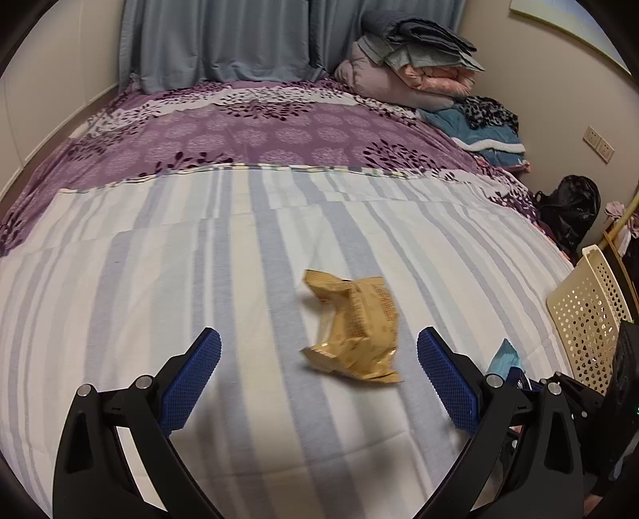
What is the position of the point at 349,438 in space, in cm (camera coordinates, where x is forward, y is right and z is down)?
(13.9, 2.3, 12.4)

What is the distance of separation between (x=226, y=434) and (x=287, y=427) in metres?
0.043

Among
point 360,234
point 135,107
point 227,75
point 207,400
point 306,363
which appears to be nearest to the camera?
point 207,400

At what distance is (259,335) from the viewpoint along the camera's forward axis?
18.4cm

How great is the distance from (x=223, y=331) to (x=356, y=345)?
4.13 inches

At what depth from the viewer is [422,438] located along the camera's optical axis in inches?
5.52

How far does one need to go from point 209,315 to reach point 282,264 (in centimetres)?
8.7

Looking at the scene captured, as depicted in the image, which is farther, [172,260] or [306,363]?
[172,260]

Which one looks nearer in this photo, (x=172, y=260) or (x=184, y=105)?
(x=172, y=260)

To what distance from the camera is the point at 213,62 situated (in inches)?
31.31

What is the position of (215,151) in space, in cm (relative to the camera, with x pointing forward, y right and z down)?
(47.7, -22.6, -24.6)

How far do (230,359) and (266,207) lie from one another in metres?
0.243

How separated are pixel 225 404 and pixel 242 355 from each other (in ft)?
0.134

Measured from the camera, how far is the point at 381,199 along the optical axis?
45.0cm

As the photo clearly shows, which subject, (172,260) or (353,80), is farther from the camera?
(353,80)

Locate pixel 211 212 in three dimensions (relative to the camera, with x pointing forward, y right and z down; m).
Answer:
(0.340, -0.158, -0.073)

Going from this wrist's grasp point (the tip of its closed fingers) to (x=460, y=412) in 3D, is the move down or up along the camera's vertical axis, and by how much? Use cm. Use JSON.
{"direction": "down", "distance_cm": 1.8}

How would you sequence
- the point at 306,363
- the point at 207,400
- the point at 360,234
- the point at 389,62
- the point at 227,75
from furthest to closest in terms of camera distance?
the point at 227,75 → the point at 389,62 → the point at 360,234 → the point at 306,363 → the point at 207,400

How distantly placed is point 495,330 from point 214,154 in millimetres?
585

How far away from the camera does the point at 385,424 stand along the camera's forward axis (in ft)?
0.483

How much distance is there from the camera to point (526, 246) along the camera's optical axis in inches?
13.42

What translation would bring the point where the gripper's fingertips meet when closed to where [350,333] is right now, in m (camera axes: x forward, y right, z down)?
(0.026, 0.022, 0.012)

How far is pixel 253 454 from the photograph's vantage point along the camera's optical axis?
122 mm

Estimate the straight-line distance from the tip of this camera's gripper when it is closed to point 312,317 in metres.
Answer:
0.073

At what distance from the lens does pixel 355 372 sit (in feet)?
0.506

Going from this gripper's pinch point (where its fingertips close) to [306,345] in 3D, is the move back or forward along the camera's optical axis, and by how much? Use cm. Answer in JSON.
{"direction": "forward", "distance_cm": 5.4}

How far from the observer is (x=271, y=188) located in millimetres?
409
